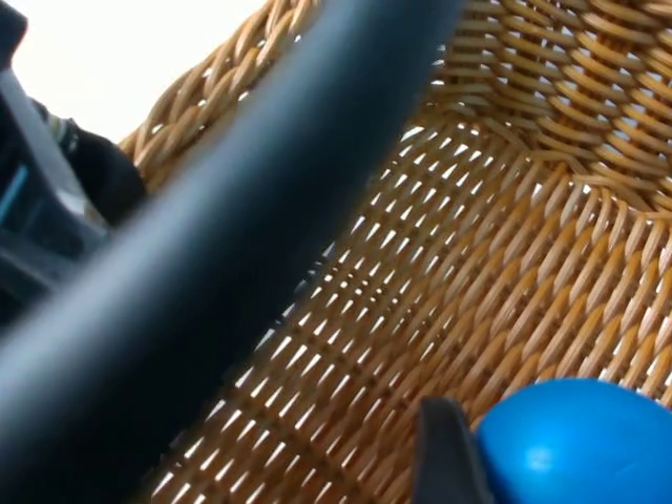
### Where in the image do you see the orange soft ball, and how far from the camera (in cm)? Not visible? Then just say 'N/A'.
N/A

### Compute the depth of the spot at (85, 30) in camera coordinates. (in cm)
42.1 cm.

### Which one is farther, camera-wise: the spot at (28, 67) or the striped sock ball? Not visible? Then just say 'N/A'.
N/A

### Work out how far the spot at (628, 478) is from the blue ball seen at (573, 442). (in cm)
Not visible? Then just say 'N/A'.
0.9 cm.

